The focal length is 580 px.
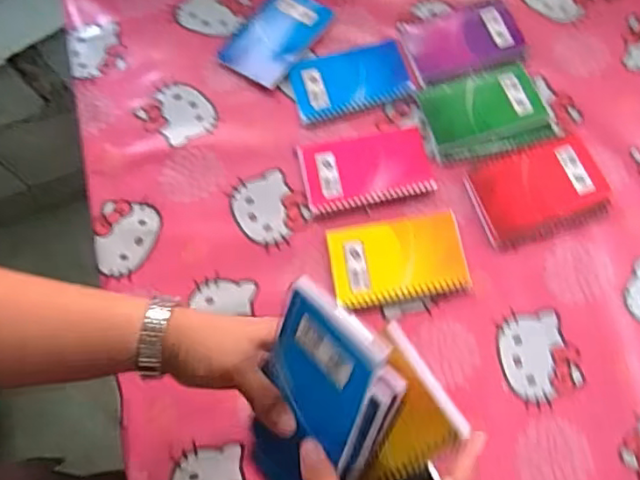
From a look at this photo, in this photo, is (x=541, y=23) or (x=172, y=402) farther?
(x=541, y=23)

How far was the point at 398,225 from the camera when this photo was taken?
0.586m

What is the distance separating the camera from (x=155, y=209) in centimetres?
63.2

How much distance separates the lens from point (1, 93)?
108.8 cm

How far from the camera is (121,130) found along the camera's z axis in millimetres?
665

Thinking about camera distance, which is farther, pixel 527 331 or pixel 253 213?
pixel 253 213

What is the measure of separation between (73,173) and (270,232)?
89.6 cm

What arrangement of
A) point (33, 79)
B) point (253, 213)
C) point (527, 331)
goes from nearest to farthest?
1. point (527, 331)
2. point (253, 213)
3. point (33, 79)

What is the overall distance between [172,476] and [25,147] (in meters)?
0.963

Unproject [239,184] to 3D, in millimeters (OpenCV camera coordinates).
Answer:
(-84, -60, 630)

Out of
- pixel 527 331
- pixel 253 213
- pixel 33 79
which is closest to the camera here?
pixel 527 331

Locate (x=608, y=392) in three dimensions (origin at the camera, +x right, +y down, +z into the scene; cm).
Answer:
(26.4, 14.0, 50.8)

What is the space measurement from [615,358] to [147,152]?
0.524m

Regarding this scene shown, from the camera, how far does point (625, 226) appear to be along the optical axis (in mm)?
556

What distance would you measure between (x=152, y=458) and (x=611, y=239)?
0.478 metres

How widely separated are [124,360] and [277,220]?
0.230 m

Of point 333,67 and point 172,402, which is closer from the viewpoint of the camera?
point 172,402

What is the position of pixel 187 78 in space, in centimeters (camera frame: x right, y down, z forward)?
(-15.1, -18.8, 68.5)

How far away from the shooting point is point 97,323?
42.1cm

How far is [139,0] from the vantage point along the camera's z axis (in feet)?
2.412

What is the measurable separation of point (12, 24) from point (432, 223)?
0.766 metres

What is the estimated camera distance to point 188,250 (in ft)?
2.005

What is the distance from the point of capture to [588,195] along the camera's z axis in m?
0.564
